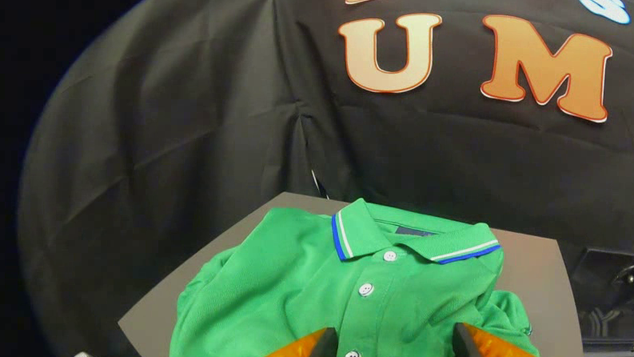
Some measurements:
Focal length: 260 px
### Depth-wise, the surface at x=604, y=138 or the grey tabletop at x=545, y=286: which comes first?
the grey tabletop at x=545, y=286

### Less than 120 cm between the lens and the surface at x=182, y=248? Yes or no?
yes

### Checking: how far is the surface at x=196, y=138 from my camera right now (centimetres)?
66.9 cm

### The surface at x=455, y=296 or the surface at x=406, y=206: which one is nearer the camera?
the surface at x=455, y=296

